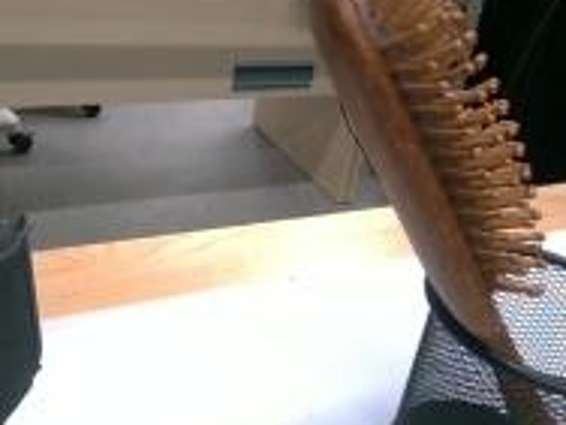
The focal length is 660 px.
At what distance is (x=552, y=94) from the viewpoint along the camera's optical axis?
4.740 feet

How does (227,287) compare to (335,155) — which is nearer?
(227,287)

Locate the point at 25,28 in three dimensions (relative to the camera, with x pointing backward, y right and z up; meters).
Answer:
(-1.249, -0.498, 0.356)

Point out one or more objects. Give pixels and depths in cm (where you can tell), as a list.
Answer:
- black wire-mesh cup (519, 414)
- brown wooden paddle hairbrush (419, 119): 18.1 cm

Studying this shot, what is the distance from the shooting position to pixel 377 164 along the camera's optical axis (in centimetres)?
19.1

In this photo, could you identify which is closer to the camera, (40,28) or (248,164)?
(40,28)

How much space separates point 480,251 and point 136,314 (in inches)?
8.68

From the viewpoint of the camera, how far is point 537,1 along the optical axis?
134.6cm

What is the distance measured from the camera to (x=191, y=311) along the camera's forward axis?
0.373m

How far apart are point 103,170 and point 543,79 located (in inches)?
45.02

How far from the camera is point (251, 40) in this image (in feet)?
4.839

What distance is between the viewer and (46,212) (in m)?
1.583

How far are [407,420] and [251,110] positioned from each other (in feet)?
7.018

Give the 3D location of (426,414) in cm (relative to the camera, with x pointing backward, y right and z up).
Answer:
(-26.3, 5.7, -8.0)

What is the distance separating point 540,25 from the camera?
134.4cm

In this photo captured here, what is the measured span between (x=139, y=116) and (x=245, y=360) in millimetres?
1914

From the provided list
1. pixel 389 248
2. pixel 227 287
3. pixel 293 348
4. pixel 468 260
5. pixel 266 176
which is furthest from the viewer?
pixel 266 176

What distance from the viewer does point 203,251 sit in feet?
1.508
